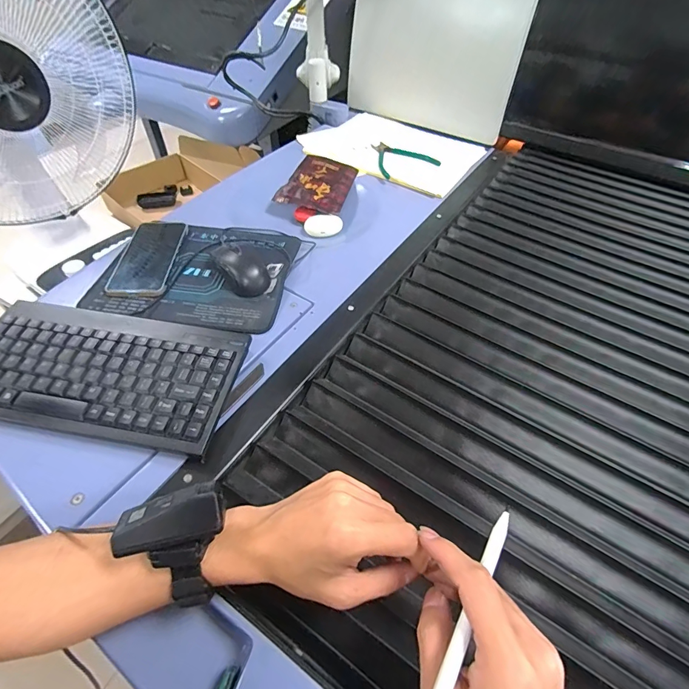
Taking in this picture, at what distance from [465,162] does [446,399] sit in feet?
1.79

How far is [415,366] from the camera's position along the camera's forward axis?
47.7cm

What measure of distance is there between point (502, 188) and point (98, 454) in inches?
30.05

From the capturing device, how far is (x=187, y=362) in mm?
419

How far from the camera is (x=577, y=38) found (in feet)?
4.60

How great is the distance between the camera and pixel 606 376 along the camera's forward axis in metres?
0.47

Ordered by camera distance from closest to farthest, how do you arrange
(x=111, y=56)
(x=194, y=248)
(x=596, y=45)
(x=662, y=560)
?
1. (x=662, y=560)
2. (x=194, y=248)
3. (x=111, y=56)
4. (x=596, y=45)

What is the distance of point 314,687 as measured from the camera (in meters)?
0.27

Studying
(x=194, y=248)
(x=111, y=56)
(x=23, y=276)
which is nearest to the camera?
(x=194, y=248)

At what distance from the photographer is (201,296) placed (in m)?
0.52

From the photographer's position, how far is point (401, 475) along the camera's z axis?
0.39 m

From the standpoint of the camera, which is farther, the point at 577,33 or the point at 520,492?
the point at 577,33

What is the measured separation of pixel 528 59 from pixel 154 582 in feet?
6.39

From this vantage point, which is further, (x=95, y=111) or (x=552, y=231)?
(x=95, y=111)

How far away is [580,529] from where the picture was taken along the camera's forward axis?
13.92 inches

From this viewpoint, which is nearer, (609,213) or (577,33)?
(609,213)

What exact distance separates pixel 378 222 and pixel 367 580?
1.777ft

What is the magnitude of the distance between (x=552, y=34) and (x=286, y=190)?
4.664 feet

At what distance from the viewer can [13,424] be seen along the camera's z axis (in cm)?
38.2

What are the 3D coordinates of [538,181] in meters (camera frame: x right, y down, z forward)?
(0.377, -0.317, 0.761)

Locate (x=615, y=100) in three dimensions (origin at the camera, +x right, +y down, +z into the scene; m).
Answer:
(0.987, -0.886, 1.422)

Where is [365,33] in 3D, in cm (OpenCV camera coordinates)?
(4.4, -65.2, 81.9)

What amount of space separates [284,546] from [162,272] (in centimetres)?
40.9
